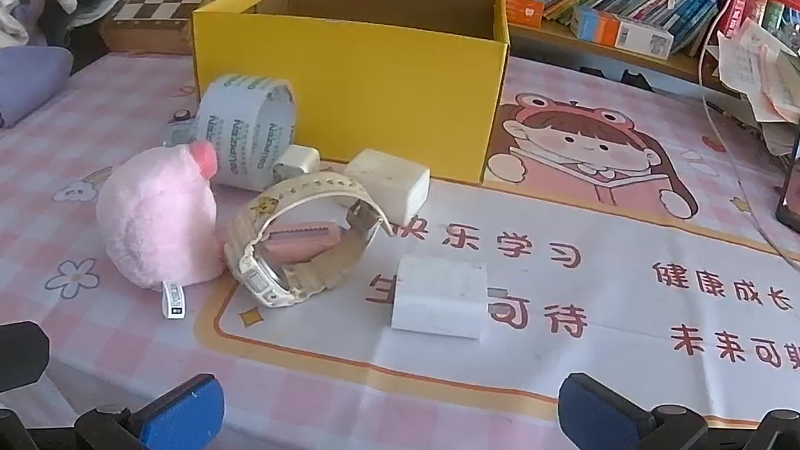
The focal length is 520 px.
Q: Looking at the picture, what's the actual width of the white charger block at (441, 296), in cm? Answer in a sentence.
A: Side to side, the width of the white charger block at (441, 296) is about 5.0 cm.
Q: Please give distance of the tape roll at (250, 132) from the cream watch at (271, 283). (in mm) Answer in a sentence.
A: The tape roll at (250, 132) and the cream watch at (271, 283) are 110 mm apart.
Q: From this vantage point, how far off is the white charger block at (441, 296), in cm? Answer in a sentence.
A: Looking through the camera, the white charger block at (441, 296) is about 27.2 cm away.
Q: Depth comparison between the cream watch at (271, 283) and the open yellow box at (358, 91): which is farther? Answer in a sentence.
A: Of the pair the cream watch at (271, 283) and the open yellow box at (358, 91), the one farther out is the open yellow box.
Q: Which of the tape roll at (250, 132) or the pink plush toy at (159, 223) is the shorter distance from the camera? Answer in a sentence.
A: The nearer to the camera, of the tape roll at (250, 132) and the pink plush toy at (159, 223), is the pink plush toy.
